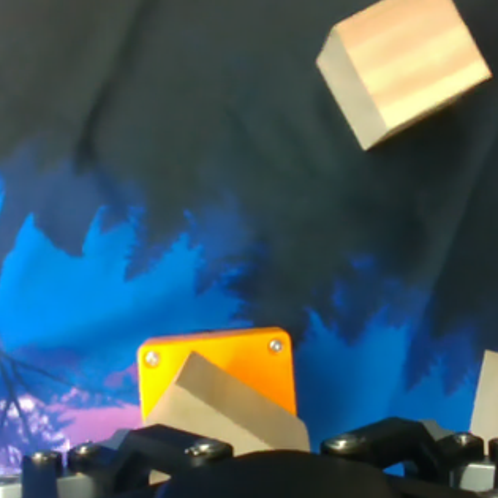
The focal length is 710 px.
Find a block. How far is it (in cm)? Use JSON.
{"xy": [402, 62], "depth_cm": 36.0}
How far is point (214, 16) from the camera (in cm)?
41.0
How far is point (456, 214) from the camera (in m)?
0.42
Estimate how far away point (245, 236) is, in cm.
40.5
